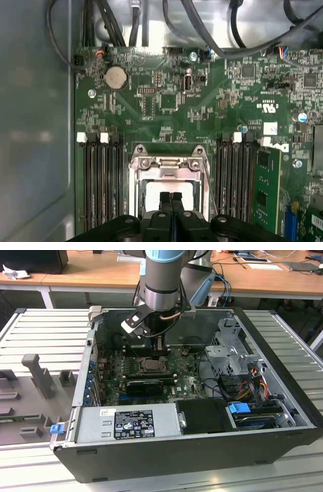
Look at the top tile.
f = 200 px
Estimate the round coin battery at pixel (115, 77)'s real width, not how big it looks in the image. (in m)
Close to 0.020m.

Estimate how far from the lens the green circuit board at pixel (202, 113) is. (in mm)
The depth is 187mm.

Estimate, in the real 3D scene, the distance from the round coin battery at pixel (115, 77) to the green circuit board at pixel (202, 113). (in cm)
About 8.7cm.

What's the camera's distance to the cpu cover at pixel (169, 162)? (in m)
0.184m.

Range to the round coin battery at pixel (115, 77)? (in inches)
It's roughly 7.2in from the lens.

